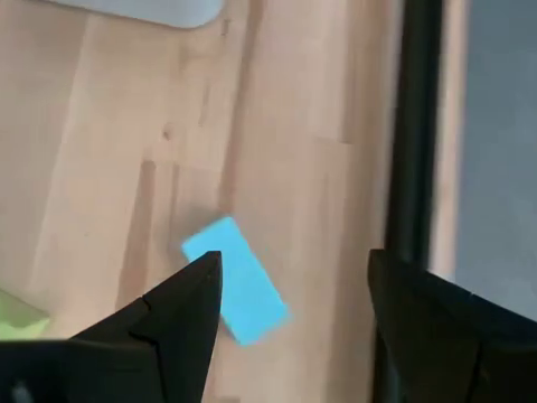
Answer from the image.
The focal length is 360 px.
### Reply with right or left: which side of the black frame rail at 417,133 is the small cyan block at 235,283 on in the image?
left

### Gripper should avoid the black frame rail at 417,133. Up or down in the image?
down

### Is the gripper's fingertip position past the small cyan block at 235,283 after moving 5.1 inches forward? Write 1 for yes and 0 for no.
1

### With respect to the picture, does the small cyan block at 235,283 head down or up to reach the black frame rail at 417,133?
up

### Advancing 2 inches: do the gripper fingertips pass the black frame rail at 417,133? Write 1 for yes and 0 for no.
0

